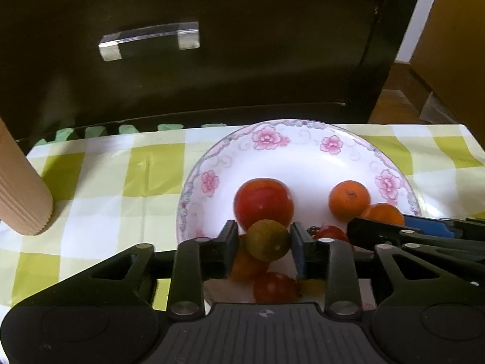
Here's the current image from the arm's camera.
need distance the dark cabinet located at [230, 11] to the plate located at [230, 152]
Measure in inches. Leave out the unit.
5.0
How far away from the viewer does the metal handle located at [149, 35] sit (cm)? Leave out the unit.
19.7
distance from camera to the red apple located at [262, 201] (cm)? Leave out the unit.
17.7
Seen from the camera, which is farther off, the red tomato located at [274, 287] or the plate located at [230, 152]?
plate
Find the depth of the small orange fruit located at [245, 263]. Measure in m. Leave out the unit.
0.162
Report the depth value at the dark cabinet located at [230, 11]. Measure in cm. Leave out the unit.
21.4
